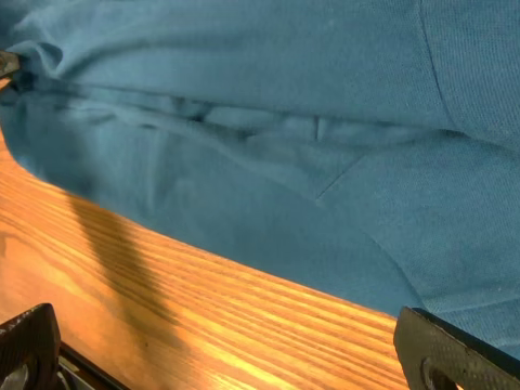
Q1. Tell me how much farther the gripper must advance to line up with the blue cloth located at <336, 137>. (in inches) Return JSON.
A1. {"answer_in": 5.0}

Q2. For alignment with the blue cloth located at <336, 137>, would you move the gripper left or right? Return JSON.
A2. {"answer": "right"}

